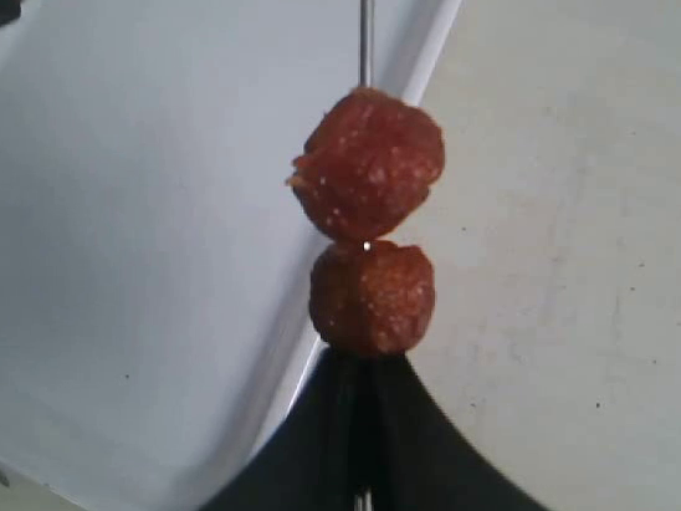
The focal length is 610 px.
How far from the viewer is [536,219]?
0.663ft

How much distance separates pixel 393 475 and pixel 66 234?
19.2 cm

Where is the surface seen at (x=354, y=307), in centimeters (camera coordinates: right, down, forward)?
(0.2, 0.8, 10.0)

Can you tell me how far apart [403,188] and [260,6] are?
0.180m

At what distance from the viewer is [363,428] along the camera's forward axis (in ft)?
0.348

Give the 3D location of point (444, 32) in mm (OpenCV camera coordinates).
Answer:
(38, -81, 219)

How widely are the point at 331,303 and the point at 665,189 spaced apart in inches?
5.73

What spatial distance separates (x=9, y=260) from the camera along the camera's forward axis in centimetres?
23.2

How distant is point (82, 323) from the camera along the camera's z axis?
220 millimetres

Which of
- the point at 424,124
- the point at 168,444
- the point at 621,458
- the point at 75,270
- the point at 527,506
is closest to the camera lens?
the point at 527,506

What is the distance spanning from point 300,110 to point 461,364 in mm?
109

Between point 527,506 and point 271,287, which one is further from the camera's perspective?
point 271,287

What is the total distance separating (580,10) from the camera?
0.719ft

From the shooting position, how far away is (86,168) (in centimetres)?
23.8

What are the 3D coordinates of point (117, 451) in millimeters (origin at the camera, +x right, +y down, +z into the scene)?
(-72, 63, 206)

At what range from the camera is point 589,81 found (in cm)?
21.1

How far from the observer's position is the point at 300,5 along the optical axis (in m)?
0.241

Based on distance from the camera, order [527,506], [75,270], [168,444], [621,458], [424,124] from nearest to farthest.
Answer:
[527,506] → [424,124] → [621,458] → [168,444] → [75,270]

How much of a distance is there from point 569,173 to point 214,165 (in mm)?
127

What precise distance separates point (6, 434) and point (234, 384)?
0.260 feet

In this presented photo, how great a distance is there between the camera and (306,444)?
0.274ft

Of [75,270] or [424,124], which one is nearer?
[424,124]
